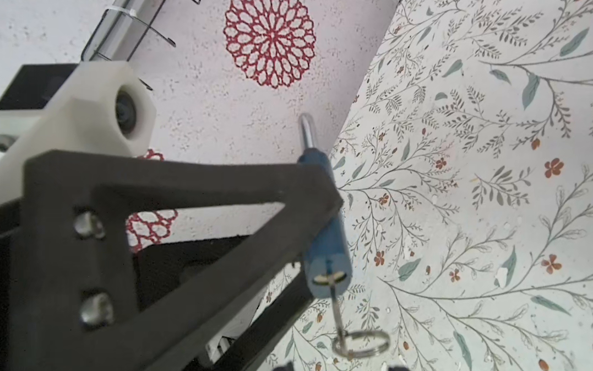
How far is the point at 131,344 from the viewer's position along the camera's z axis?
0.082 meters

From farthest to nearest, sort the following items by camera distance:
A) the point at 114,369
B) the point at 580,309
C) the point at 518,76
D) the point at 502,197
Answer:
the point at 518,76 > the point at 502,197 > the point at 580,309 > the point at 114,369

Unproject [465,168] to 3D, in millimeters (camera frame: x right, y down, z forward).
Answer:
(182, -17, 376)

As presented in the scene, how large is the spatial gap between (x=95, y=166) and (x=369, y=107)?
1.764 ft

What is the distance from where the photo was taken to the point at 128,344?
82mm

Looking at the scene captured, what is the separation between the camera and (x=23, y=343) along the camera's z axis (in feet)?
0.260

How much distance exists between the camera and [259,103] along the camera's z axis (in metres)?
0.675

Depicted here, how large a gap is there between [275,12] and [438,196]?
44.9cm

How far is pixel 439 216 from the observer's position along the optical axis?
0.379 metres

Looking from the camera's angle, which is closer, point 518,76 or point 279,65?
point 518,76

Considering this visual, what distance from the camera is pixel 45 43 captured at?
54.6 centimetres

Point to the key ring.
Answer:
(359, 341)

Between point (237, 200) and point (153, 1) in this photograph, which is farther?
point (153, 1)

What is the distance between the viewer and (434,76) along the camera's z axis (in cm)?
48.8

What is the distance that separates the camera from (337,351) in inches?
15.90

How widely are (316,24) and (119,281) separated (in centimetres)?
68.0

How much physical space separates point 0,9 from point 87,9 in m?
0.096

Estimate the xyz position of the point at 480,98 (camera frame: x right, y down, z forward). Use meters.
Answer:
(0.211, -0.092, 0.396)
